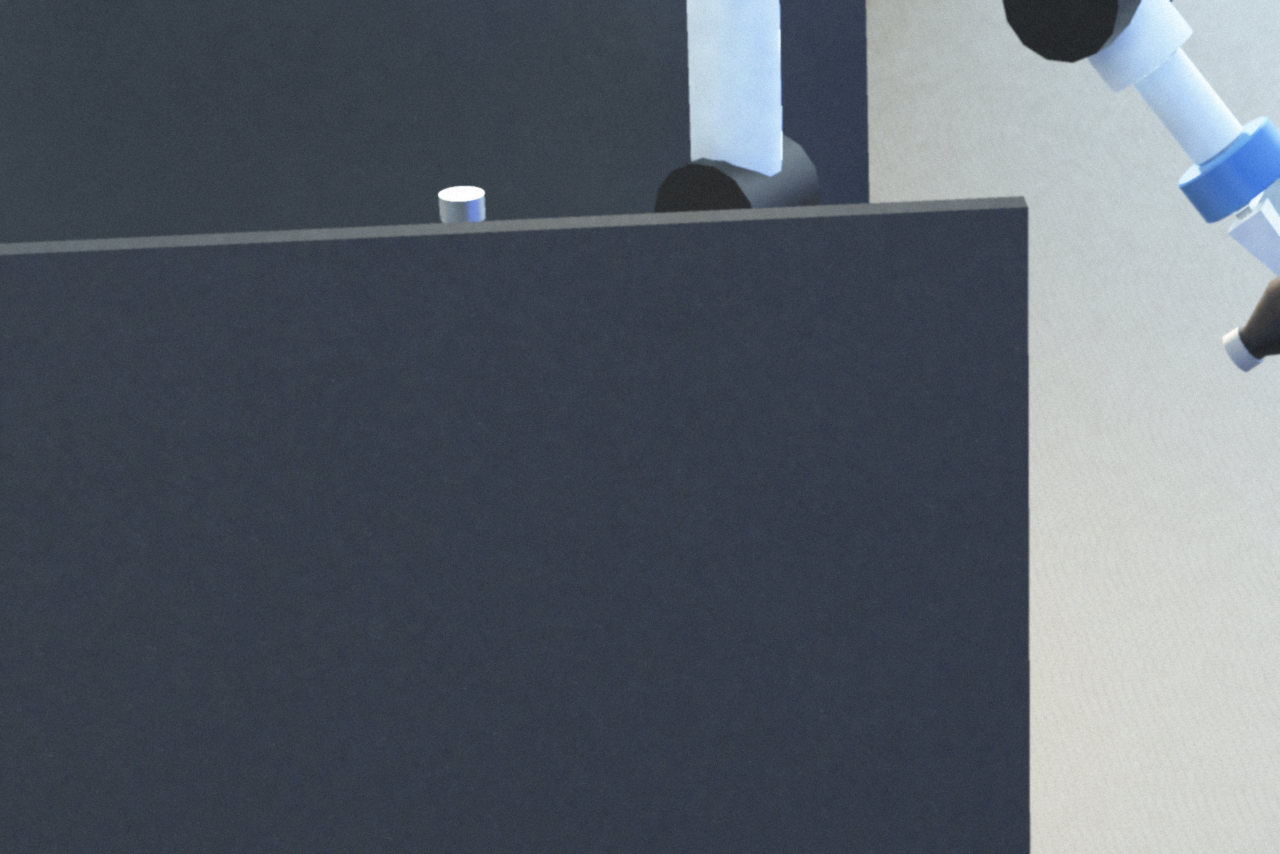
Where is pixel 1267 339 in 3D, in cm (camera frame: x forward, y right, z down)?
(294.4, 43.8, -6.1)

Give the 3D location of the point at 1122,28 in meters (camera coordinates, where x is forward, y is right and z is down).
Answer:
(2.871, 0.329, -0.272)

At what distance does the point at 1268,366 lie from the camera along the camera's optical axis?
17.149 feet

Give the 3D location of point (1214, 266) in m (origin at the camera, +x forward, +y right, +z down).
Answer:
(5.590, 0.762, -0.213)

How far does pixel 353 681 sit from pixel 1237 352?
0.807 metres

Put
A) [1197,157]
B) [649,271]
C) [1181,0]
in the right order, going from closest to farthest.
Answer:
1. [649,271]
2. [1197,157]
3. [1181,0]

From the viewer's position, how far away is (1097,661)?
14.491 ft

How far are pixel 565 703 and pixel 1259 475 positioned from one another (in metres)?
2.555

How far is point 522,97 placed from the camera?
3.402 m

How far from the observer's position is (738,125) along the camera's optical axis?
3125 millimetres

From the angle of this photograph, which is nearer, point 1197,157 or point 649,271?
point 649,271

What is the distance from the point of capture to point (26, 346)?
236.2 cm

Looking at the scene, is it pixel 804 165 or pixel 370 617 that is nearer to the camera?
pixel 370 617

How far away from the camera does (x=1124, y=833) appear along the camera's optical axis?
4041 mm

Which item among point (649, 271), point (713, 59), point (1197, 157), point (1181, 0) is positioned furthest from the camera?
point (1181, 0)

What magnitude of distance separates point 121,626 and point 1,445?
0.129 m

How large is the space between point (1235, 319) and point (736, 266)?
122.56 inches

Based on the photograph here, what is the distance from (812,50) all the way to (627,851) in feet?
3.526

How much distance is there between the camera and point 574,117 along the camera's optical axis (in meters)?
3.410

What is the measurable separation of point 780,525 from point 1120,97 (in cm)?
400.6

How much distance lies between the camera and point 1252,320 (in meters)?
2.953

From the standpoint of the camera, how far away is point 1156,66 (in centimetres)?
289.8
